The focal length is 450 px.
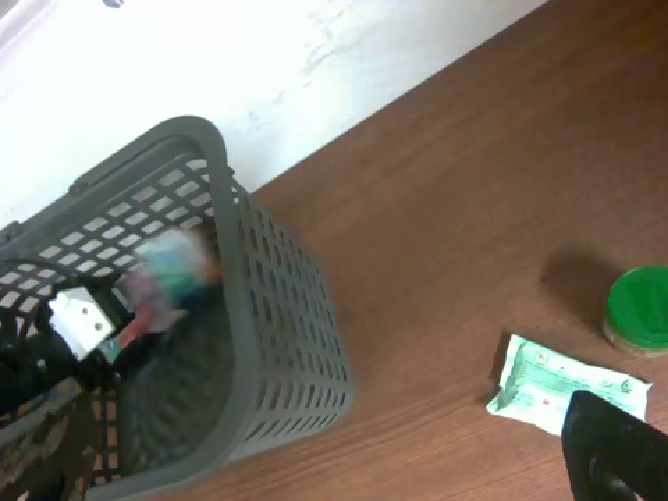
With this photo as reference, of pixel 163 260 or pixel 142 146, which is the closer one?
pixel 142 146

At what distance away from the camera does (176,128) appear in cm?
40.3

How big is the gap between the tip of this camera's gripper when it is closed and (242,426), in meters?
0.209

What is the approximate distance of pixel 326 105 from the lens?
0.627m

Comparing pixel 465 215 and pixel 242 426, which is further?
pixel 465 215

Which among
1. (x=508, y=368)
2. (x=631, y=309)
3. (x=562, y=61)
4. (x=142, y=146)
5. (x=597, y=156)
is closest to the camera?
(x=631, y=309)

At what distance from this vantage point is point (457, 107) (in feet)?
1.999

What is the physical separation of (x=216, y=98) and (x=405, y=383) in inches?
16.29

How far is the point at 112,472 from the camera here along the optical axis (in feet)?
1.938

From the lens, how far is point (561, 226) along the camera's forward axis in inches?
19.63

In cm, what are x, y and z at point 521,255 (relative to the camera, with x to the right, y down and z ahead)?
(21.1, 0.5, 50.7)

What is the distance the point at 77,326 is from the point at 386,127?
46.4 cm

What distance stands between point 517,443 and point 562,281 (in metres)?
0.173

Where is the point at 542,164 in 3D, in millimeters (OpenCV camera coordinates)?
(246, -101, 531)

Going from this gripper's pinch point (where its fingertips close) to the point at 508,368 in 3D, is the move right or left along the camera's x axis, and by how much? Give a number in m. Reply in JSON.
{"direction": "right", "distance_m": 0.180}

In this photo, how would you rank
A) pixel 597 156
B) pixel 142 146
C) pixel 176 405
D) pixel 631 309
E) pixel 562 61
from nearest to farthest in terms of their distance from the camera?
pixel 631 309 < pixel 142 146 < pixel 597 156 < pixel 562 61 < pixel 176 405

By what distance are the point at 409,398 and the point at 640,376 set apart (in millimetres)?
227

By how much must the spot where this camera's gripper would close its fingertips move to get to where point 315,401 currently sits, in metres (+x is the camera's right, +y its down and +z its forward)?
(-0.017, 0.103, 0.315)

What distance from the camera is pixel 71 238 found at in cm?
49.5

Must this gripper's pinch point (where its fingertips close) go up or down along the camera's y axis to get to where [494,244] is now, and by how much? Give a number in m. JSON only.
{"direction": "up", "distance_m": 0.042}

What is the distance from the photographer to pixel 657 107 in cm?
49.5

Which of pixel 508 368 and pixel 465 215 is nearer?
pixel 508 368

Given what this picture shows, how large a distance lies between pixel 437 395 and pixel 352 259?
0.203 meters

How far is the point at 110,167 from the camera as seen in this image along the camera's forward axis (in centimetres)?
43.2

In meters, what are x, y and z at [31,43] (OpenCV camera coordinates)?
(-0.301, -0.205, 0.443)

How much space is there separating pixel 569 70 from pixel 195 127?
46.0 cm

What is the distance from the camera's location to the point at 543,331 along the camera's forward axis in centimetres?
47.1
